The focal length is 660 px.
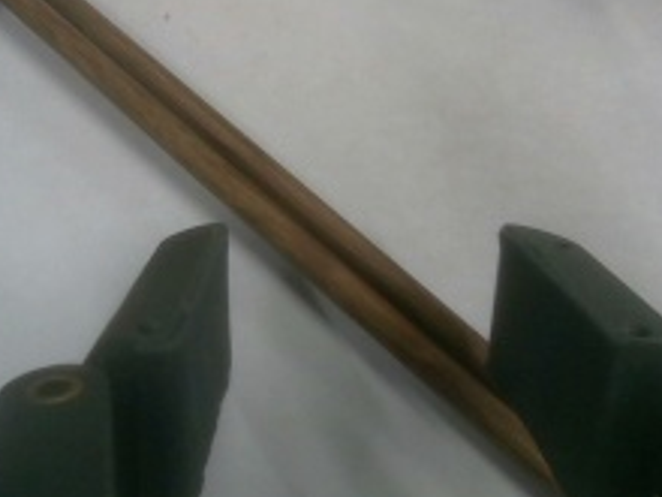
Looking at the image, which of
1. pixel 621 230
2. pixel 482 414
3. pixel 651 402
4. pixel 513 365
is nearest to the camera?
pixel 651 402

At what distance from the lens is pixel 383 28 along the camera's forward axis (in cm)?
14.2

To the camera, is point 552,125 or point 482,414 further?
point 552,125

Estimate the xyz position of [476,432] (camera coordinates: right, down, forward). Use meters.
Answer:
(0.027, 0.034, 0.123)

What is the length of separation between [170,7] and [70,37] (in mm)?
22

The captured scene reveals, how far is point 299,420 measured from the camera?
11.8 cm

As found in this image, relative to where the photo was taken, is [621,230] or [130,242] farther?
[621,230]

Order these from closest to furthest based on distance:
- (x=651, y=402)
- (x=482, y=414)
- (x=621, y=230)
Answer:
1. (x=651, y=402)
2. (x=482, y=414)
3. (x=621, y=230)

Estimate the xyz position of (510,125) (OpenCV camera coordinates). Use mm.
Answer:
(38, -27, 142)

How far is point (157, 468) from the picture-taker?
0.069 metres

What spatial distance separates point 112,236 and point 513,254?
7.1cm

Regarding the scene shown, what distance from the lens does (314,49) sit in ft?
0.449

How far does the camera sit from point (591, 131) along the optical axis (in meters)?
0.145

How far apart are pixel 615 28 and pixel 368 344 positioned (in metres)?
0.096

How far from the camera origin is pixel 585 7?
154 millimetres

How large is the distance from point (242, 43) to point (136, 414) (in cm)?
8.9

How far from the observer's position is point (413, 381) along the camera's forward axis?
0.405 feet

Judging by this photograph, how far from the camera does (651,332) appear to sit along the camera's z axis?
70mm

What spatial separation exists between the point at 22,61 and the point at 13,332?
2.08 inches

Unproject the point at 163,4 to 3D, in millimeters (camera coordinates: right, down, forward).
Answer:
(-35, -51, 133)

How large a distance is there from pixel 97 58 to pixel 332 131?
4.8 centimetres

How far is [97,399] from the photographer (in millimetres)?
62
